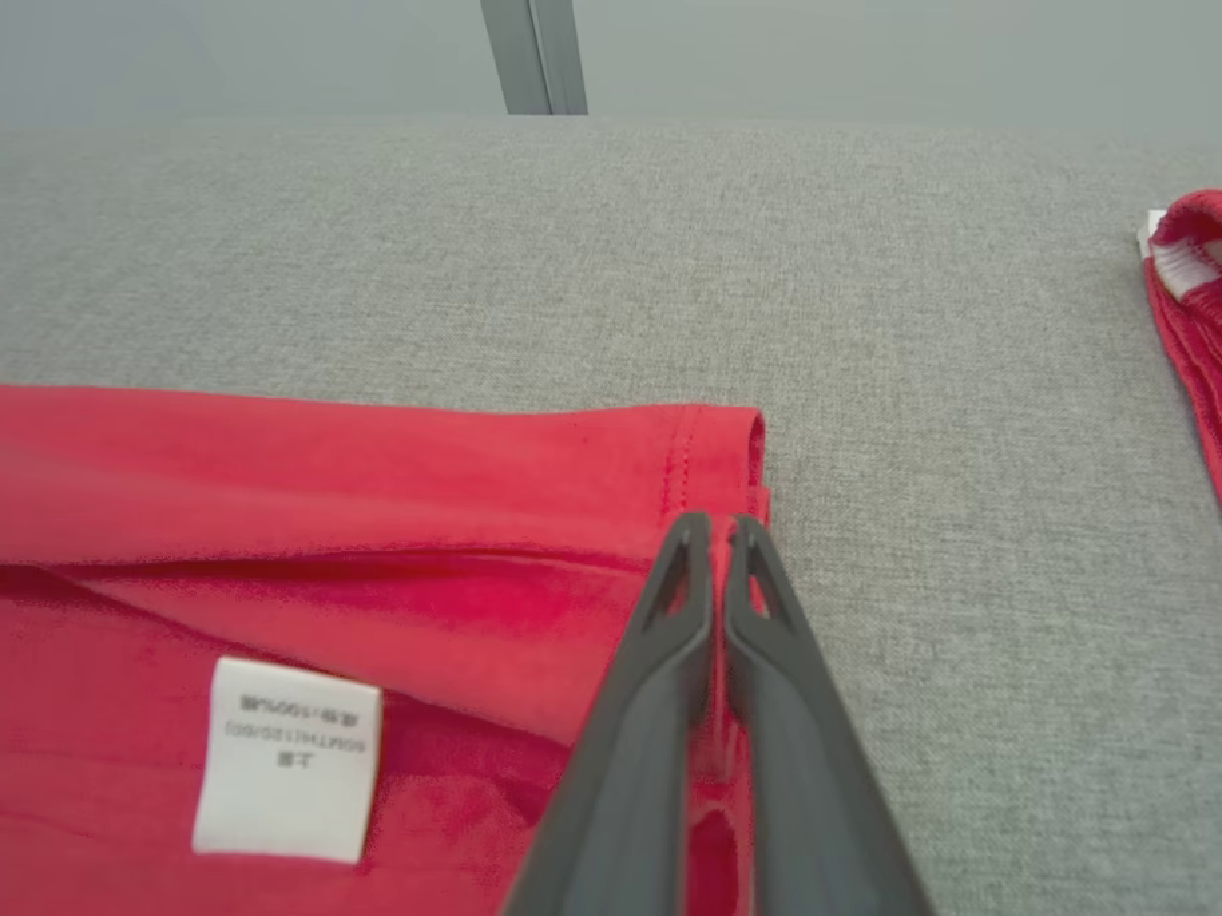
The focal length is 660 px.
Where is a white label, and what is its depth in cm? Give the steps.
Location: (293, 737)
Opposite edges: (208, 754), (376, 775)
Apparent size = sqrt((376 - 208)^2 + (775 - 754)^2) = 169 px
Actual size: about 2.6 cm
Distance from the camera = focal length * actual size / apparent size = 660 * 2.6 / 169 = 10.2 cm
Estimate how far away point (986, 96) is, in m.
0.55
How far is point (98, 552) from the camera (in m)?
0.12
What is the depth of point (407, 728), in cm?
11.9
